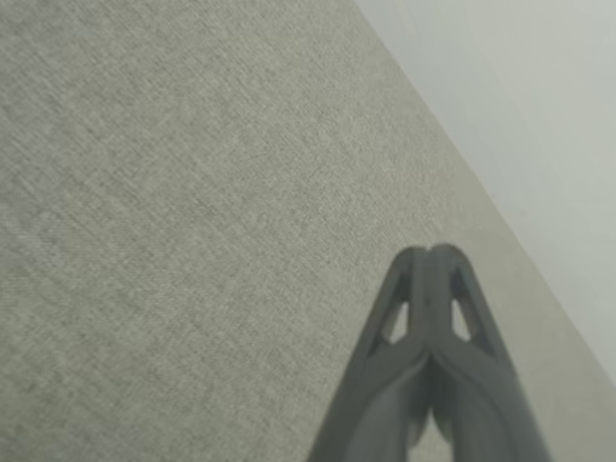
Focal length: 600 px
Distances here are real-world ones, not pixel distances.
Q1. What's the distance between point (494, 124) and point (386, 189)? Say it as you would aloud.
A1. thirty-six centimetres

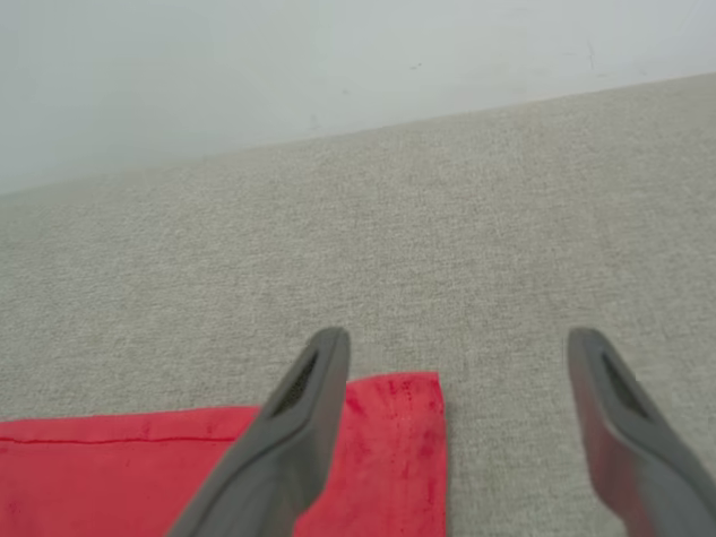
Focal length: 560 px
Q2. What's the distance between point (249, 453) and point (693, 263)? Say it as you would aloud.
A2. twenty-one centimetres

